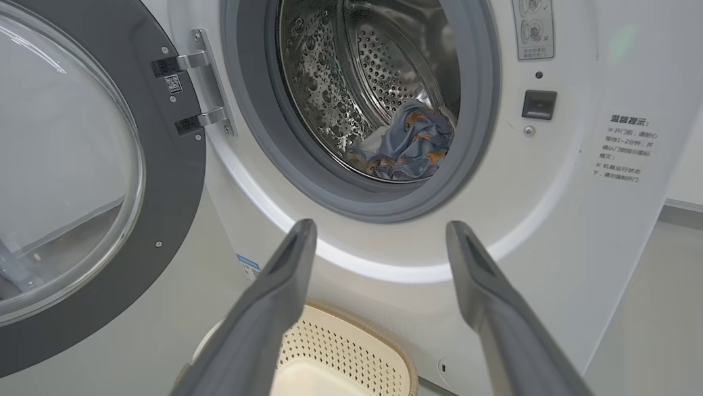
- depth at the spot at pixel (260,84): 41 cm
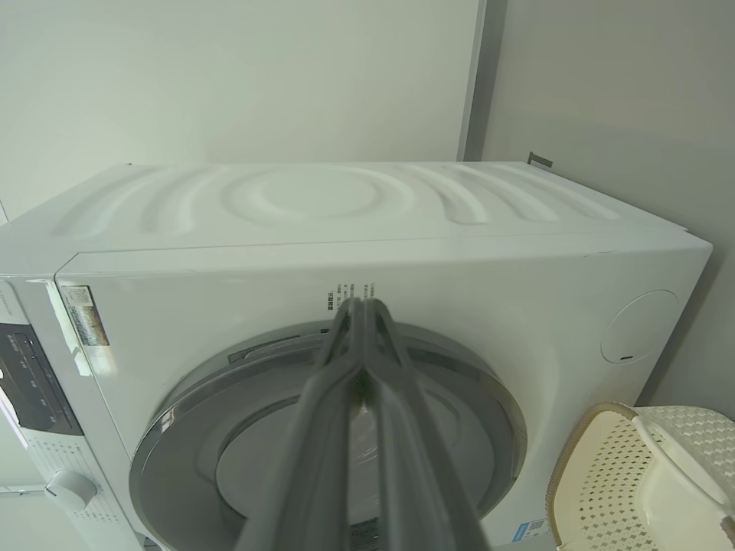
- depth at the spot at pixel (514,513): 56 cm
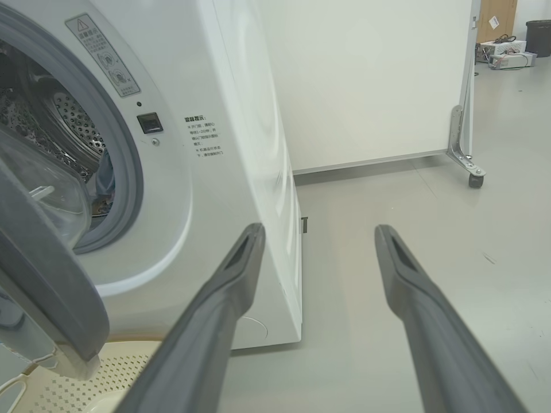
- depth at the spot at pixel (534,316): 46 cm
